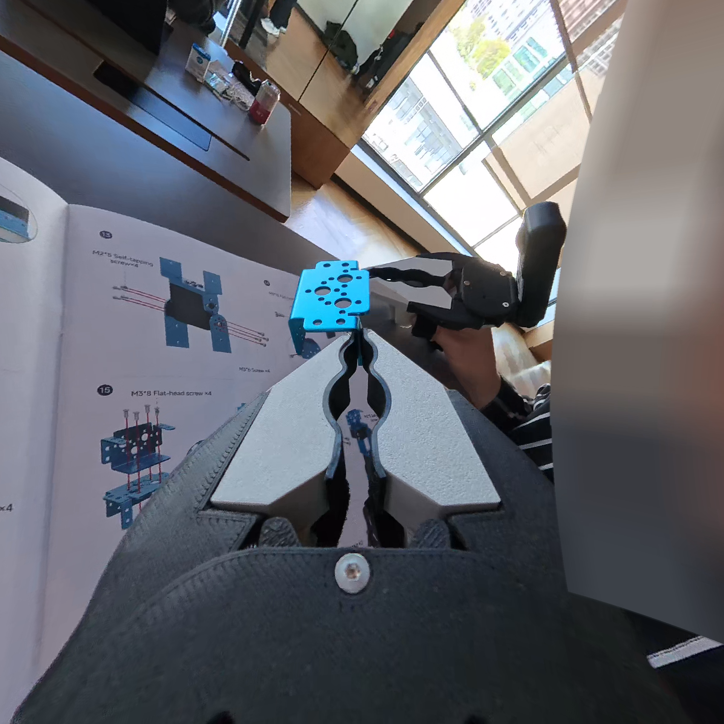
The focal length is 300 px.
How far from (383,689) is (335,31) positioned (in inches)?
126.36

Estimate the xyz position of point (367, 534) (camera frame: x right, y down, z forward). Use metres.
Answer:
(0.004, 0.112, 0.197)

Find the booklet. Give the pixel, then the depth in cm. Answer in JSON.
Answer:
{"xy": [117, 352], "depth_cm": 14.2}

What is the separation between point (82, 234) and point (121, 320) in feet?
0.166

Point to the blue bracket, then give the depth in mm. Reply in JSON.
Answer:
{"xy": [331, 295], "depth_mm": 146}

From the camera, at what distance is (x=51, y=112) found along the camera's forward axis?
0.174 m

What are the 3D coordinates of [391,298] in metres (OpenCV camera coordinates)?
(0.029, -0.063, 0.301)

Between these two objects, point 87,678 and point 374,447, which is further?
point 374,447

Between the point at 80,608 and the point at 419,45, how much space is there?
2730 mm

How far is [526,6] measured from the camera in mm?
2268

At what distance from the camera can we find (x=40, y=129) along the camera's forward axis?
0.542 ft

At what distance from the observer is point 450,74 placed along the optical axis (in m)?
2.583

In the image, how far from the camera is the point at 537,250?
23.6cm

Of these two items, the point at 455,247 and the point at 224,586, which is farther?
the point at 455,247

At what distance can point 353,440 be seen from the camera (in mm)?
225

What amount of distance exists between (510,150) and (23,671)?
4185 mm

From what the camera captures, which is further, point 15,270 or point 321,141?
point 321,141

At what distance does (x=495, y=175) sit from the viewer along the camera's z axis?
11.110ft

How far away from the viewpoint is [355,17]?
197.6 centimetres

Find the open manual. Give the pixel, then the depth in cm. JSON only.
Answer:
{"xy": [164, 313], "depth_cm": 16.6}
